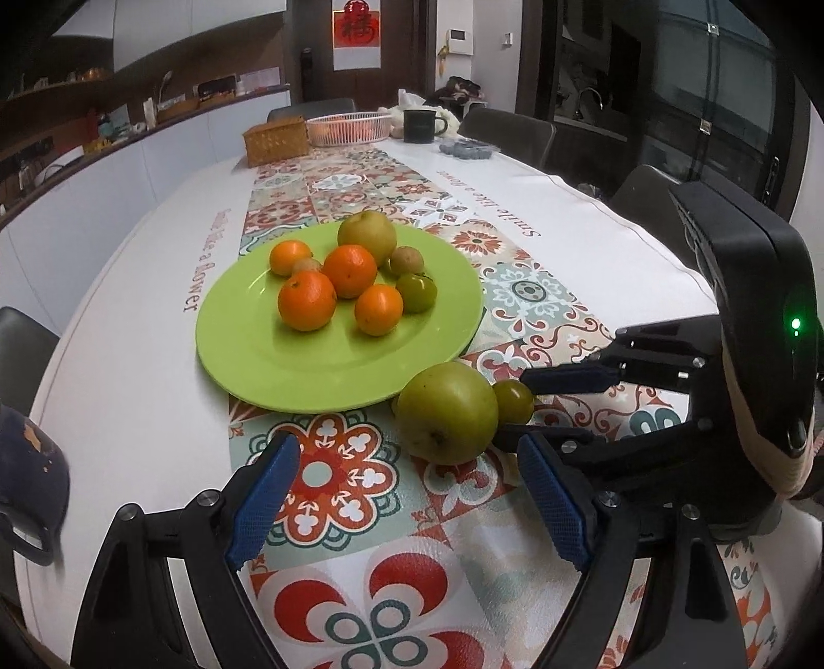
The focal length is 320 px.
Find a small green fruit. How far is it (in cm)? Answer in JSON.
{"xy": [514, 403], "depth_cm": 15.4}
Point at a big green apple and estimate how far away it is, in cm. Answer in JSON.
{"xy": [447, 413], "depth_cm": 12.9}
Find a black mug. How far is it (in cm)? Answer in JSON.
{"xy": [421, 125], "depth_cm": 66.3}
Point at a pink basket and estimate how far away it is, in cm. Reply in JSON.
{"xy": [349, 128], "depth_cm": 65.2}
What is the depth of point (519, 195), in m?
0.435
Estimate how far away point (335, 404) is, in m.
0.156
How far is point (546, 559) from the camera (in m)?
0.119
